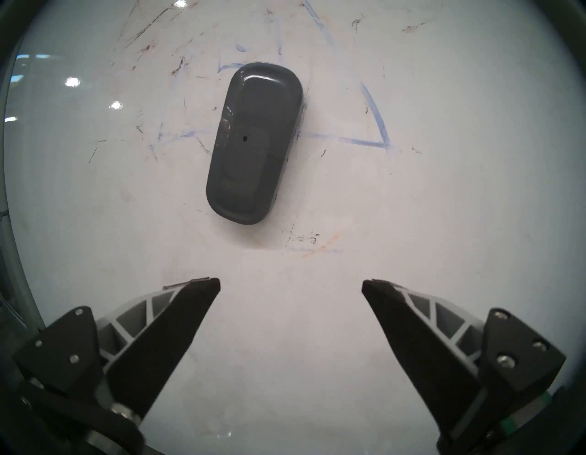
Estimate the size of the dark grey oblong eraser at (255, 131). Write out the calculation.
Physical size ~ 12.5 cm
Endpoints: (232, 220), (274, 64)
Size in the image = sqrt((274 - 232)**2 + (220 - 64)**2) = 162 px
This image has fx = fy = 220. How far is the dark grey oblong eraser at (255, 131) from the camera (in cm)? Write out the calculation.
Distance = focal length * physical size / size in the image = 220 * 12.5 / 162 = 17.0 cm
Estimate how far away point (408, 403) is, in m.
0.230
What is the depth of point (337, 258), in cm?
20.3
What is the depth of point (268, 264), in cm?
21.9
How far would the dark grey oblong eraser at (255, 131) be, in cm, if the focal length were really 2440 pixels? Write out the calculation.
Distance = focal length * physical size / size in the image = 2440 * 12.5 / 162 = 188.3 cm
